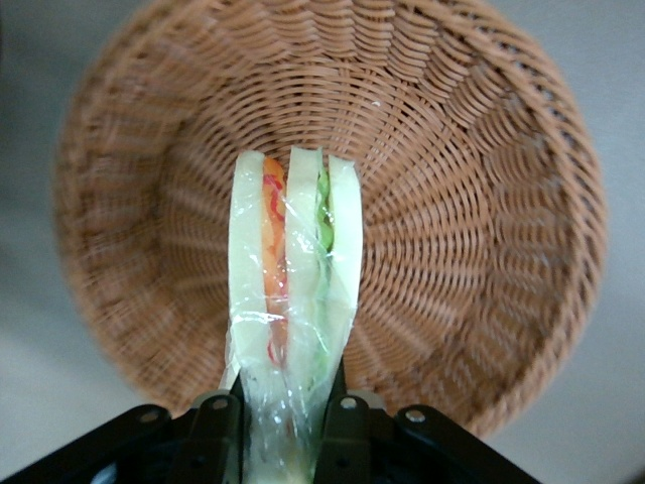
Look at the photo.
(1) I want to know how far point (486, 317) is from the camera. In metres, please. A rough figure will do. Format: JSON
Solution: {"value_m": 0.24}
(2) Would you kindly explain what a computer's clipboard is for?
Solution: It temporarily holds copied or cut data so that you can paste it elsewhere.
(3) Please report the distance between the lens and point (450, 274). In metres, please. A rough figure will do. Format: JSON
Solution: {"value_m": 0.24}
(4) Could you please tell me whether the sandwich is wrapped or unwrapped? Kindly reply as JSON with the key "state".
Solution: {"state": "wrapped"}
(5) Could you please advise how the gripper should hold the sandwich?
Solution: Grip it gently so that the soft bread and filling don't get squashed.
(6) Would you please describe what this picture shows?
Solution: A black gripper holds a sandwich in clear plastic above a round brown woven basket on a plain grey surface.
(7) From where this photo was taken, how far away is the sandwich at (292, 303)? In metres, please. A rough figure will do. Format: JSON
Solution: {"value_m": 0.13}
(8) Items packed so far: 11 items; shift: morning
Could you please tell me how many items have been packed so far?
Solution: 11 items
